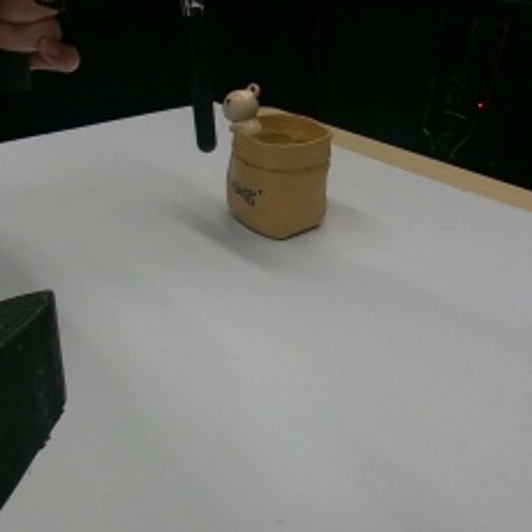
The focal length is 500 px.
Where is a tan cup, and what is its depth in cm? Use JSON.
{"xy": [281, 156], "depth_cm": 35.2}
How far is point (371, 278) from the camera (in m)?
0.346
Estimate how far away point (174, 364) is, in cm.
27.4
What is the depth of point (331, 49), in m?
1.605
